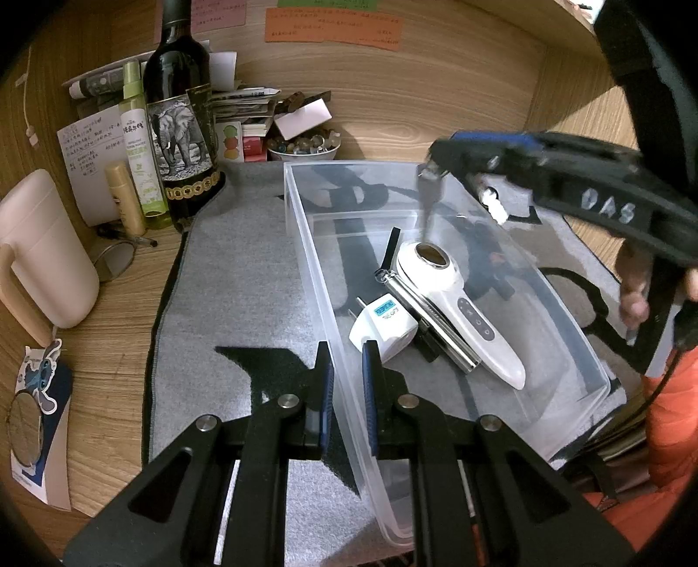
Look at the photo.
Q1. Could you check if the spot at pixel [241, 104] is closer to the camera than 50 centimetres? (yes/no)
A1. yes

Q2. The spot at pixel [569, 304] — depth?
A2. 24.3 centimetres

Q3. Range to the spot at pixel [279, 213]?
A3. 28.3 centimetres

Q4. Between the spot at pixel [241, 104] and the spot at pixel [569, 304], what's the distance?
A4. 45.4 centimetres

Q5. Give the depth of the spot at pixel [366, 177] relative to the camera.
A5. 23.6 centimetres

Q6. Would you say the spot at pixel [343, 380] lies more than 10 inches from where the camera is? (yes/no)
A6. no

